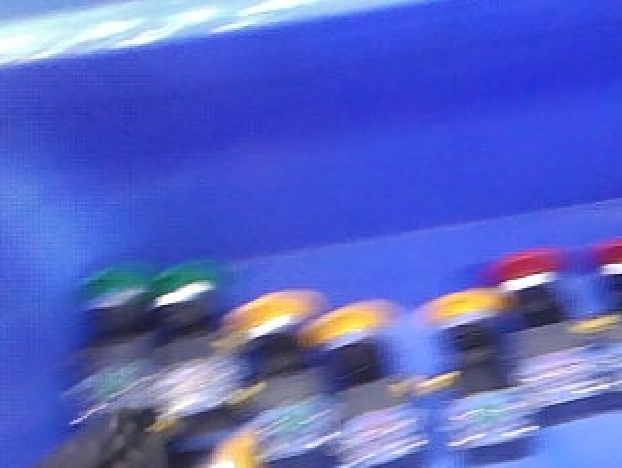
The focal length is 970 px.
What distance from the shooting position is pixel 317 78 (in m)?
0.408

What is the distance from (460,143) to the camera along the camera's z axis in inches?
17.72

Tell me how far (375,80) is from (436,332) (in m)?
0.122

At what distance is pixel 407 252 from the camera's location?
49.7 cm

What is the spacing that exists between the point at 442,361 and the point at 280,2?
179mm

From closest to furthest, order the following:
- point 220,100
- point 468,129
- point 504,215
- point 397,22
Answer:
1. point 397,22
2. point 220,100
3. point 468,129
4. point 504,215

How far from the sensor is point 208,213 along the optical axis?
47.5 cm

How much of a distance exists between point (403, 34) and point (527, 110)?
0.078 m

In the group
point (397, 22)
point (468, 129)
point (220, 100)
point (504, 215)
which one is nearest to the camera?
point (397, 22)

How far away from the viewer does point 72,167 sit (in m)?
0.440

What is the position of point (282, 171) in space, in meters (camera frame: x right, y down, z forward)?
(-0.013, -0.029, 0.455)

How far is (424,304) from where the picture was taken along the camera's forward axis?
479 millimetres

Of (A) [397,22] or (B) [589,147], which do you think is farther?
(B) [589,147]

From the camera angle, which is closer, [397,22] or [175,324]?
[397,22]

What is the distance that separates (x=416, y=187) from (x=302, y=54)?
10.6 centimetres

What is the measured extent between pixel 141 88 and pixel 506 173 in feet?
0.584

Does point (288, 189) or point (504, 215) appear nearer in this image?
point (288, 189)

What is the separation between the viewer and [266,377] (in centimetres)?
44.0

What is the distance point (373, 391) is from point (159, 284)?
119mm

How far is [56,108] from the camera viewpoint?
41.1 centimetres

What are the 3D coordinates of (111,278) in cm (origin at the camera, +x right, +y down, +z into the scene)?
(-9.4, 2.1, 47.8)

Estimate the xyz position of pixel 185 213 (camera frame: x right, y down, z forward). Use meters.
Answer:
(-0.059, -0.010, 0.473)

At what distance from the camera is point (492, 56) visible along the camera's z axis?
406 mm
